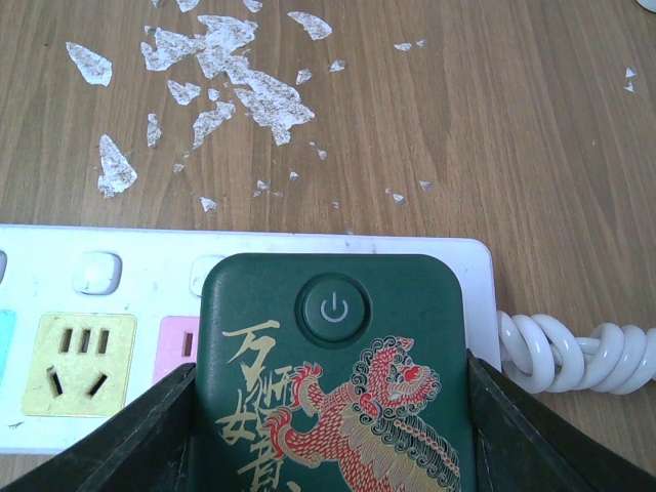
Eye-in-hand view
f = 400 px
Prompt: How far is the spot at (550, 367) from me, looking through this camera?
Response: Approximately 13.9 cm.

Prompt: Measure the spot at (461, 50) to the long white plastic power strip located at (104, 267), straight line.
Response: Approximately 20.6 cm.

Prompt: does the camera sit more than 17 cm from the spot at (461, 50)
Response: Yes.

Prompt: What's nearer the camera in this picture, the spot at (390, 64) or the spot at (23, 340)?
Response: The spot at (23, 340).

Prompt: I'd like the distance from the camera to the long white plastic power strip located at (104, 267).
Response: Approximately 14.4 cm.

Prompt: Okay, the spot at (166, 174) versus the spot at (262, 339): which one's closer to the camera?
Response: The spot at (262, 339).

